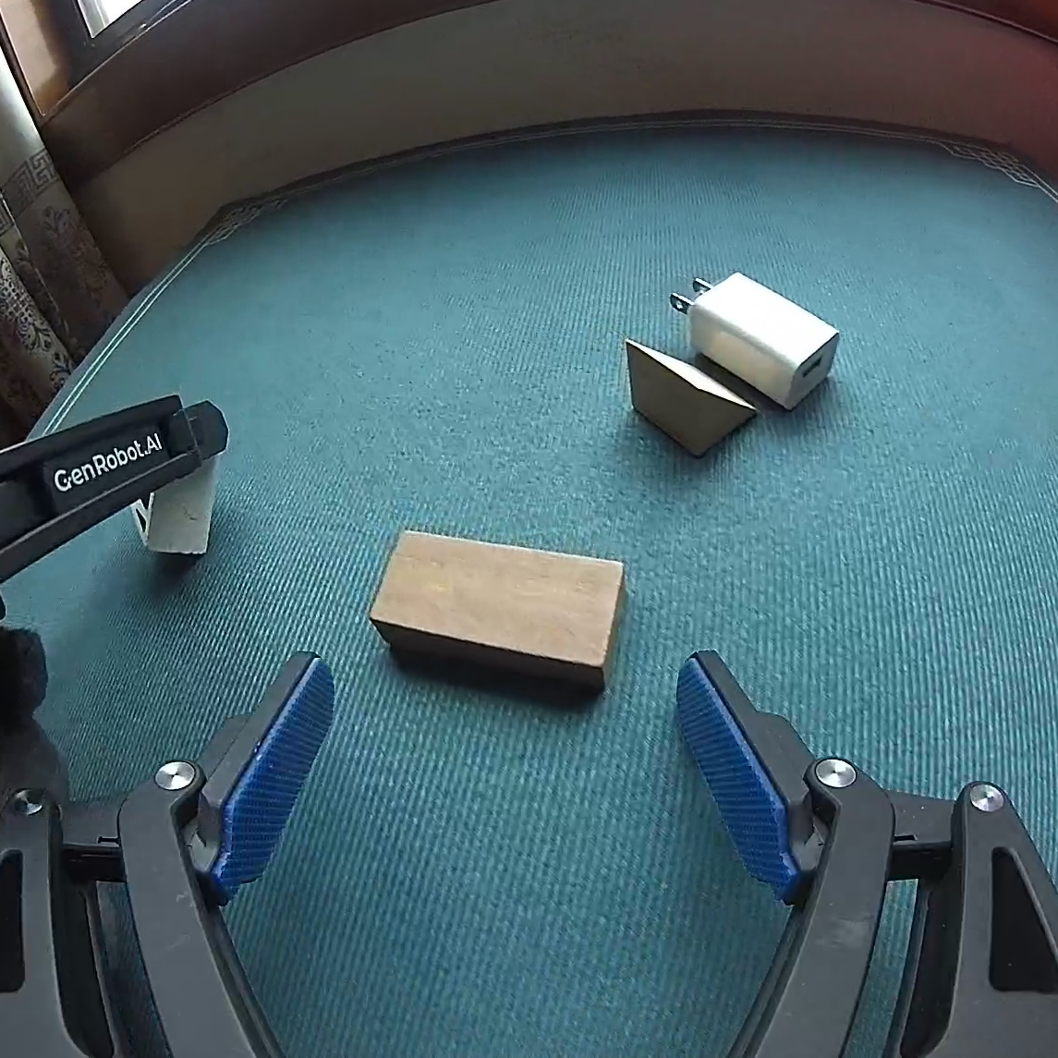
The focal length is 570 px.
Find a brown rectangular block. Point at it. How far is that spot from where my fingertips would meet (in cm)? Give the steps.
Where the fingertips would meet: at (514, 663), depth: about 12.9 cm
Brown rectangular block: at (502, 601), depth: about 13.1 cm
Ahead = object depth - fingertip depth = 13.1 - 12.9 = 0.2 cm
Right of the fingertips: about -0.3 cm
Down from the fingertips: about -1.4 cm
Total distance = sqrt(ahead^2 + right^2 + down^2) = sqrt(0.2^2 + (-0.3)^2 + (-1.4)^2) = 1.4 cm
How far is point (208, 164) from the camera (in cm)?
43.1
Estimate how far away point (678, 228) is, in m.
0.243
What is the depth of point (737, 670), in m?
0.121
